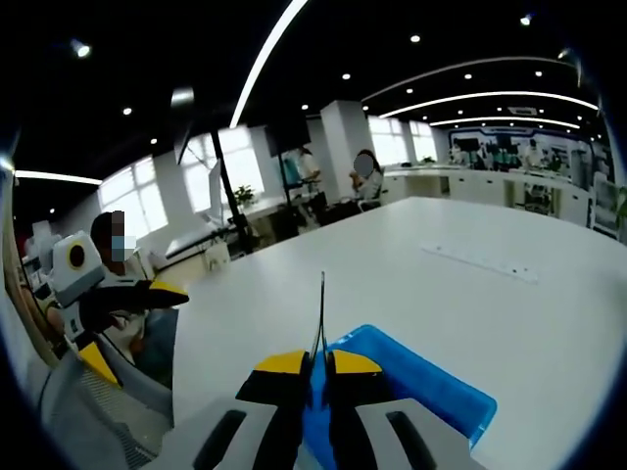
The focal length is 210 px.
camera range to the point at (174, 398)	18.4 cm
distance between the point at (174, 398) and the point at (343, 319)	28.9 cm
depth gap the point at (324, 218) vs the point at (315, 244)	164.5 cm
est. distance the point at (324, 218) to the point at (251, 80)	208.1 cm
3D dist the point at (357, 343) to the point at (315, 244)	46.2 cm
distance camera to the point at (251, 80)	186.9 cm
